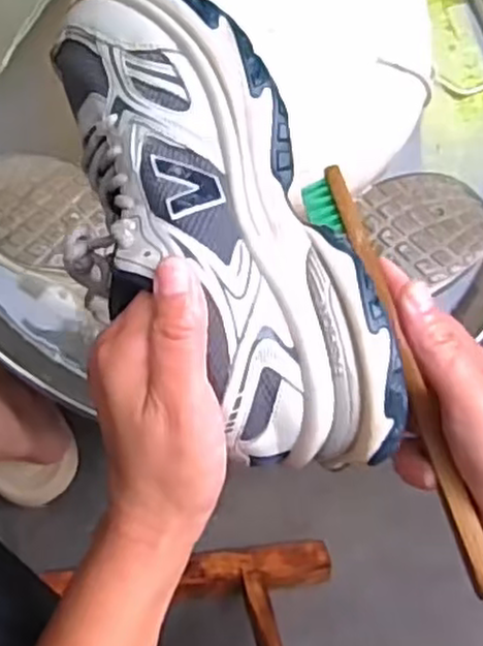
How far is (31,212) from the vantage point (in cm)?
61.3

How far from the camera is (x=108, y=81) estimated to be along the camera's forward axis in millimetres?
357

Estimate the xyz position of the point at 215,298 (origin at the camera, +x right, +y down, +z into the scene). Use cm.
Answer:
(-1.2, -1.1, 31.3)

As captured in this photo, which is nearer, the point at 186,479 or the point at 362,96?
the point at 186,479

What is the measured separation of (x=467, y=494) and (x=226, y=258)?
159 mm

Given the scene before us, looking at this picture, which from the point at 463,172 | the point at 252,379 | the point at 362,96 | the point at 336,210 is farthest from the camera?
the point at 463,172

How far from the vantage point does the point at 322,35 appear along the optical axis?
609 mm

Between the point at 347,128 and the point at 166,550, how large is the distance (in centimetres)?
44.3

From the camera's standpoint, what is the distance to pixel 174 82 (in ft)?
1.133

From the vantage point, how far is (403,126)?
0.657 m

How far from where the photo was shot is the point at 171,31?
0.354m

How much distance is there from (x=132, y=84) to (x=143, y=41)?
0.080 ft

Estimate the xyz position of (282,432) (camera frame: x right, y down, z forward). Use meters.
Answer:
(0.017, 0.048, 0.341)

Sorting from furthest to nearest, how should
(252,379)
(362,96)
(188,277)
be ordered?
1. (362,96)
2. (252,379)
3. (188,277)

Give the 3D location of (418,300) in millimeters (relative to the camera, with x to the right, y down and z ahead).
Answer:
(83, -12, 358)

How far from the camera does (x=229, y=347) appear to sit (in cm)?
31.8

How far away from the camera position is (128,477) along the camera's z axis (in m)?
0.309

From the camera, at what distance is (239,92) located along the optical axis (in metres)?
0.346

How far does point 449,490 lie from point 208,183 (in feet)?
0.602

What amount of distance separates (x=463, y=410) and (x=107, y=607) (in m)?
0.177

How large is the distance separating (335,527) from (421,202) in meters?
0.350

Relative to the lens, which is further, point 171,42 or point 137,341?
point 171,42

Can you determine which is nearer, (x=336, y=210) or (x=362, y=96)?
(x=336, y=210)
